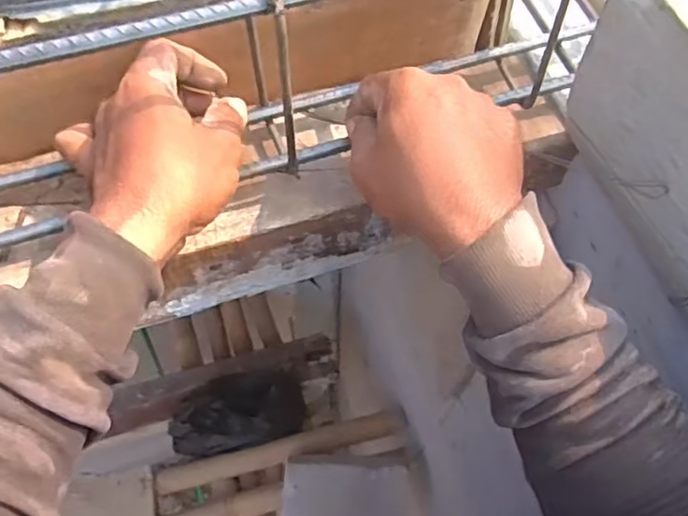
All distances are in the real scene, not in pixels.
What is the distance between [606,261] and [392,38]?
24.0 centimetres

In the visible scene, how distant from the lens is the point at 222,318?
163.7cm

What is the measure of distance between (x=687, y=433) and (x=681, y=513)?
0.142ft

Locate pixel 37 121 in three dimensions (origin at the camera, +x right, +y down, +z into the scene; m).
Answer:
(-0.211, -0.094, 0.438)

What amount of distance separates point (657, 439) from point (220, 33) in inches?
14.42

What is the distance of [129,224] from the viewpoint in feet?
1.04

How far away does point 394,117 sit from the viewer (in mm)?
339

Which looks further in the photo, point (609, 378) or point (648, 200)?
point (648, 200)

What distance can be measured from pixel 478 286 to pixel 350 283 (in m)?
1.50

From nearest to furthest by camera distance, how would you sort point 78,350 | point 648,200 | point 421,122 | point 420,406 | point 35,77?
point 78,350 → point 421,122 → point 648,200 → point 35,77 → point 420,406

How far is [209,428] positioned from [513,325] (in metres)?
1.22

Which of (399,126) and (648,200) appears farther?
(648,200)

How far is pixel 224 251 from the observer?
43.4 centimetres

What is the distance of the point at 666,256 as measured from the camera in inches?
14.95

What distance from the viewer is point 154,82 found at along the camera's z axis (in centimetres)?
35.8

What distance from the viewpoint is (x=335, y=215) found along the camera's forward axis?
1.442ft

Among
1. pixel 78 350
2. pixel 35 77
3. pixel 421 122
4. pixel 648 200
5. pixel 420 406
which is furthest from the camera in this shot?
pixel 420 406

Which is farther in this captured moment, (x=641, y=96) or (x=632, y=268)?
(x=632, y=268)

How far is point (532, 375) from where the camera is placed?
319 millimetres

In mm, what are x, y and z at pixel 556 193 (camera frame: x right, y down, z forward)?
(182, -55, 518)

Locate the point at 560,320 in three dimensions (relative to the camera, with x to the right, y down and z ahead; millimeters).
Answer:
(109, 31, 306)

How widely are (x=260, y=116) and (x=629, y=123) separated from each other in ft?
0.81

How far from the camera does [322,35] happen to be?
1.471 ft
